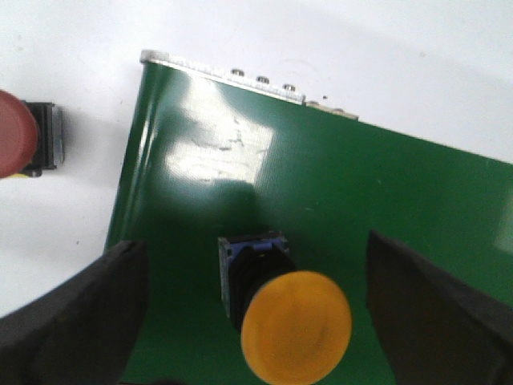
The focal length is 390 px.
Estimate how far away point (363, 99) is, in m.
0.29
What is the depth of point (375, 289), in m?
0.12
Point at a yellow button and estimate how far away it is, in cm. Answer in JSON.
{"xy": [296, 325], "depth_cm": 13.9}
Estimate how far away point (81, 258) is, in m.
0.25
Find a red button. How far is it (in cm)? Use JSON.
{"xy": [18, 126], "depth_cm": 16.7}
